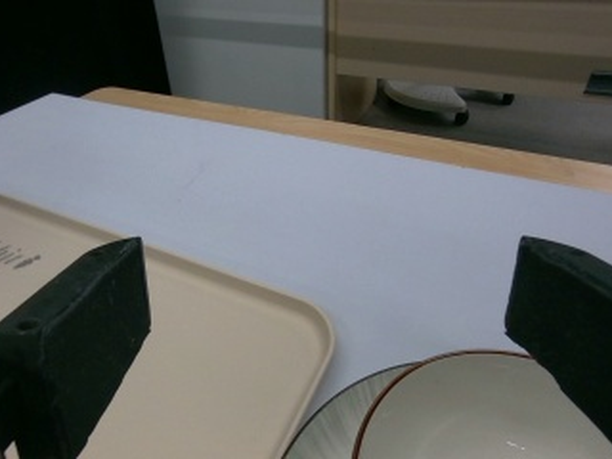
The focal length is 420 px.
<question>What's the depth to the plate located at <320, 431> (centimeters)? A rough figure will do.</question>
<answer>roughly 18 cm</answer>
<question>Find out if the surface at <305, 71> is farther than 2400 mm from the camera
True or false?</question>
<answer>false</answer>
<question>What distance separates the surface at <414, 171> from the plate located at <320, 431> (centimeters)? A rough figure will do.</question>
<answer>roughly 29 cm</answer>
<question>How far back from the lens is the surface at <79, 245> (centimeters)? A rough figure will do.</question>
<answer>roughly 33 cm</answer>
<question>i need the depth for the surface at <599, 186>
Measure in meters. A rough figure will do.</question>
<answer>roughly 0.42 m</answer>
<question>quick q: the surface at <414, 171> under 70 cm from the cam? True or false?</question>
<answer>true</answer>
